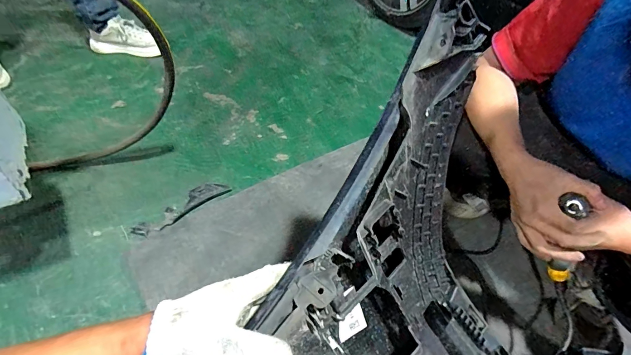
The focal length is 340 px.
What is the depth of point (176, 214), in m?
0.909
